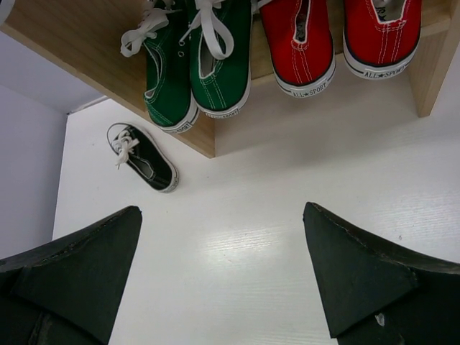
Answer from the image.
If the arm must stay on the far side of the shelved shoe at column 382, row 28 from the green shoe at column 219, row 60, which side of the shelved shoe at column 382, row 28 should it be on, left or right? Answer: right
Suppose the shelved shoe at column 382, row 28 and the green shoe at column 219, row 60 swapped spots. In the image, which side of the green shoe at column 219, row 60 would the shelved shoe at column 382, row 28 then be on: right or left? Answer: left
